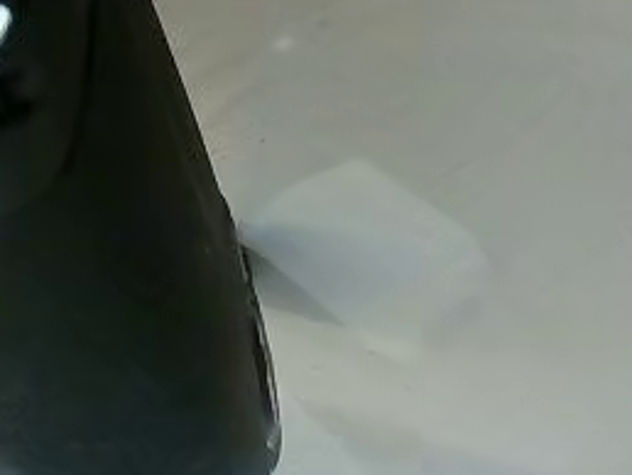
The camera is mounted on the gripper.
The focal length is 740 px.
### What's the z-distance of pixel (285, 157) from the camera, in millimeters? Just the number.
119

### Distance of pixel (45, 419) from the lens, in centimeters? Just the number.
6.8

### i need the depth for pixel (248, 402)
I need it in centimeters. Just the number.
8.3

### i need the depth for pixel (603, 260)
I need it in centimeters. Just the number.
12.6

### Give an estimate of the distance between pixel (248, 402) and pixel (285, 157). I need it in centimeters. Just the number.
4.8

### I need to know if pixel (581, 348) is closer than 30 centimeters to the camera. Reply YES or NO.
YES

